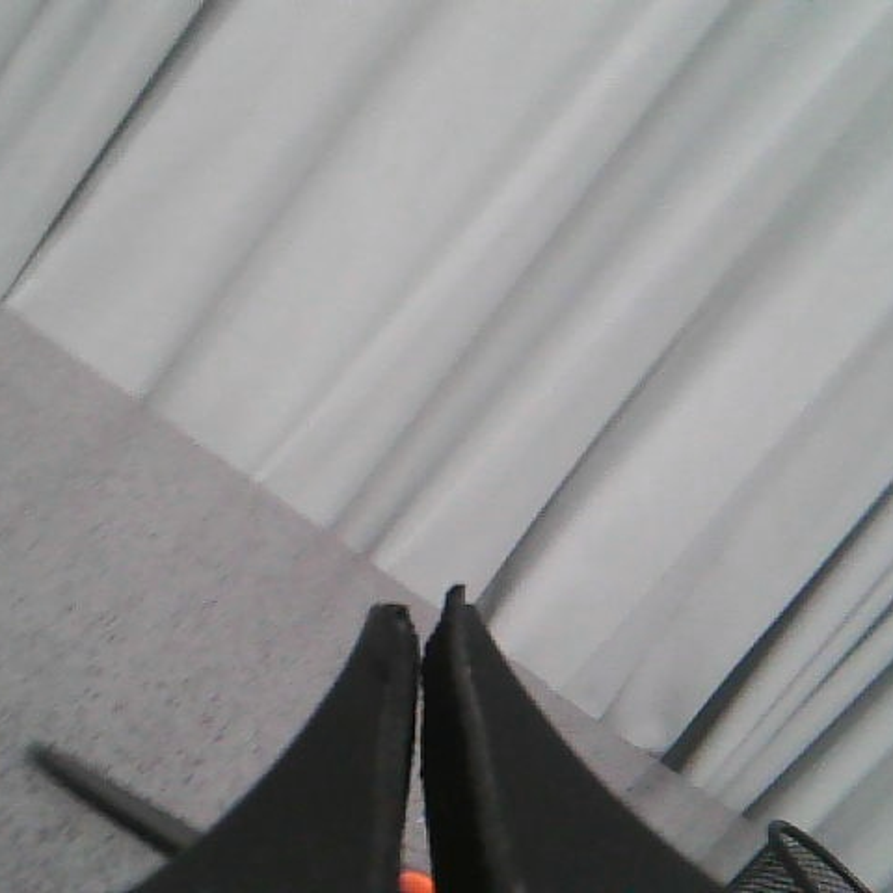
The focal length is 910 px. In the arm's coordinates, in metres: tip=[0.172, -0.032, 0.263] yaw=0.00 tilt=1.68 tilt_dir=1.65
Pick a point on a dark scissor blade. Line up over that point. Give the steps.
Dark scissor blade: at (112, 802)
Spot straight below the gripper: below the picture
Offset right in the picture ≈ 0.008 m
Offset up in the picture ≈ 0.155 m
Picture right, in the arm's axes = (cos(yaw), sin(yaw)) = (cos(0.00), sin(0.00)) = (1.000, 0.000)
Picture up, in the arm's axes = (-sin(yaw), cos(yaw)) = (0.000, 1.000)
Move = offset right * picture right + offset up * picture up = 0.008 * (1.000, 0.000) + 0.155 * (0.000, 1.000) = (0.008, 0.155) m
Goal = tip + move = (0.172, -0.032) + (0.008, 0.155) = (0.180, 0.123) m
Length of the move = sqrt(0.008^2 + 0.155^2) = 0.155 m
Lined up before moving (within 0.02 m)? 0.155 >= 0.02, so no
